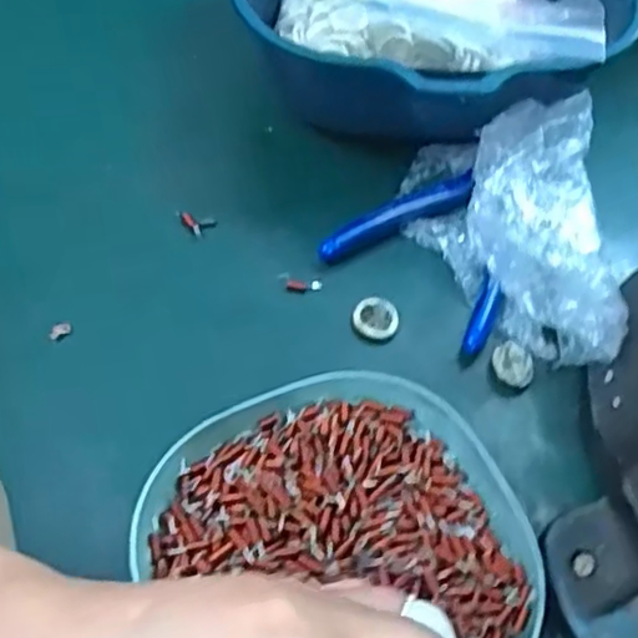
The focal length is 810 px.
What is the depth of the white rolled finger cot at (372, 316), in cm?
36.7
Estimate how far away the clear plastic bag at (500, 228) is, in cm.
36.9
